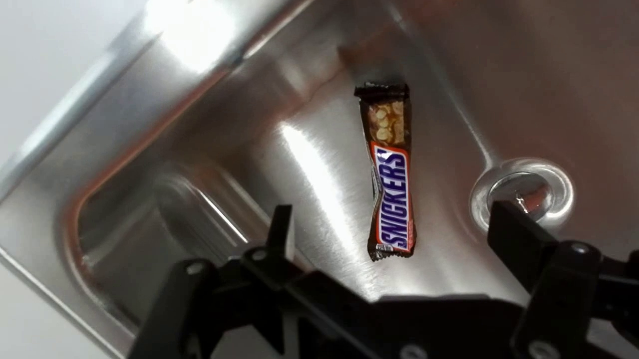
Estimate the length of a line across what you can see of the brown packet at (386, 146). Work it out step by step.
Real span ≈ 12.2 cm
Endpoints: (381, 83), (396, 255)
Apparent span = √((396 - 381)² + (255 - 83)²) = 173 px
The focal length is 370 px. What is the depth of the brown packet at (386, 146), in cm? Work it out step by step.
Depth = focal length · real span / apparent span = 370 · 12.2 / 173 = 26.1 cm
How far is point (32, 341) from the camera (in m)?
0.228
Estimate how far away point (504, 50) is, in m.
0.223
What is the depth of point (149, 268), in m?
0.231
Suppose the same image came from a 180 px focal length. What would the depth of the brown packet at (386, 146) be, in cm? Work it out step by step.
Depth = focal length · real span / apparent span = 180 · 12.2 / 173 = 12.7 cm
